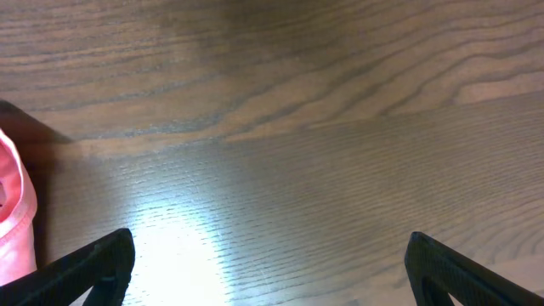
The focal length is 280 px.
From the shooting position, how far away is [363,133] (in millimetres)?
252

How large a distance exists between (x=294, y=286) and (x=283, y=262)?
1.11 inches

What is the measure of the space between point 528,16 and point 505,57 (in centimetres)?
4.1

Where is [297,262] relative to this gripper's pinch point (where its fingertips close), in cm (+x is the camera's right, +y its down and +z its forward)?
(2.6, 7.0, 16.6)

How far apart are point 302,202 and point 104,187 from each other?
0.17 meters

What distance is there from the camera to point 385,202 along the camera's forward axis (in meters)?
0.27

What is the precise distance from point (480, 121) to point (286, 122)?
0.645ft

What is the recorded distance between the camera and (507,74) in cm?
26.7

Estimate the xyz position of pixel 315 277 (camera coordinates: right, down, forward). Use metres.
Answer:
(0.045, 0.122, 0.267)

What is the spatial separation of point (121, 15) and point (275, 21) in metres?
0.12

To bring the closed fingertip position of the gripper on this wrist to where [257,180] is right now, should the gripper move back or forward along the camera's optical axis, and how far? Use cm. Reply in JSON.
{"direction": "forward", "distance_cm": 14.9}

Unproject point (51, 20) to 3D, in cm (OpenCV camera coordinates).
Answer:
(-16.1, -9.7, 20.2)

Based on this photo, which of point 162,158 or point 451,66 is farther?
point 451,66

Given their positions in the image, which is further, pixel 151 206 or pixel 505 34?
pixel 505 34

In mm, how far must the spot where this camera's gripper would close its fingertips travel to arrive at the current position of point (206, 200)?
154

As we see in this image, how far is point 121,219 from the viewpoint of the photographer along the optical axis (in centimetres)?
23.1

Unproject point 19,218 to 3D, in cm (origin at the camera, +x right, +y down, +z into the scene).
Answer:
(-18.2, 4.8, 19.8)

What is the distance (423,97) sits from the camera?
0.26m

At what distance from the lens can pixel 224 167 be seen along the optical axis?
23.8 centimetres

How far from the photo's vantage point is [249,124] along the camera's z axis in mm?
235

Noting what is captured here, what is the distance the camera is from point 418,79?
253 millimetres

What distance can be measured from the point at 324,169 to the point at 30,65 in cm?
24.7

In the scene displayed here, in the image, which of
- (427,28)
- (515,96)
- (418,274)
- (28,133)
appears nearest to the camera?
(418,274)

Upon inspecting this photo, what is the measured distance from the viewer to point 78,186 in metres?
0.22

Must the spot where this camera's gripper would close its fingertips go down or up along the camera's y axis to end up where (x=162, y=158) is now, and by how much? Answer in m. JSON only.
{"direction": "up", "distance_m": 0.029}

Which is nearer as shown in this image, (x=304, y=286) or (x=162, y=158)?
(x=162, y=158)

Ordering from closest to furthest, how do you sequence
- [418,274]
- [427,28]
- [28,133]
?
[418,274] → [28,133] → [427,28]
